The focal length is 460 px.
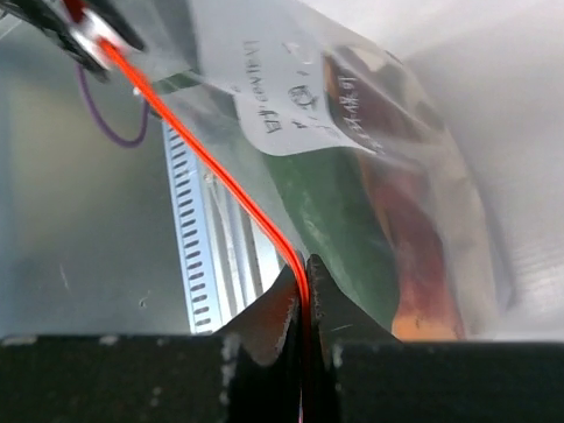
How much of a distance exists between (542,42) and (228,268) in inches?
12.57

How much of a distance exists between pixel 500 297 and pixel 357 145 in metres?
0.189

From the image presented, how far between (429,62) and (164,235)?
0.309 meters

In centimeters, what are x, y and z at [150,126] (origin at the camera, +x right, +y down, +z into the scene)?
(-14.9, -9.7, 53.0)

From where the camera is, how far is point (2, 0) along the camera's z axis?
5.29 inches

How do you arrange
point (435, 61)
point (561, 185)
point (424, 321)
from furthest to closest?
point (435, 61)
point (561, 185)
point (424, 321)

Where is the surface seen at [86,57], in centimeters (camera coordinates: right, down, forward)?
(-6.7, -5.3, 16.1)

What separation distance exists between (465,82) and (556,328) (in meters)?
0.191

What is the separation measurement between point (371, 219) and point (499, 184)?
0.621ft

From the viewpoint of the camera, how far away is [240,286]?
0.423 m

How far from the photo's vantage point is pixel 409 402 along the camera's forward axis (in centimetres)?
3.1

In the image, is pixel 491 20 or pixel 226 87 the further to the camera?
pixel 491 20

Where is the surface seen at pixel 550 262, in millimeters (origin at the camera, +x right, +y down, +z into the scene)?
(180, 34, 294)

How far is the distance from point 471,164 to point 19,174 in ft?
1.992

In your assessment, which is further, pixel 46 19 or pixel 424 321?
pixel 424 321

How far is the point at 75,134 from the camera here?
1.992 feet

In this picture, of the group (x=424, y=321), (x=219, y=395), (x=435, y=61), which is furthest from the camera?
(x=435, y=61)

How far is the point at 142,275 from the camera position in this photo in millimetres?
494

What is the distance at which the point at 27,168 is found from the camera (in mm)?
652

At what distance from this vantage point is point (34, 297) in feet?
1.930

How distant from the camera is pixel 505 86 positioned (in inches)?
12.99

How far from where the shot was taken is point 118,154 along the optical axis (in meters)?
0.552
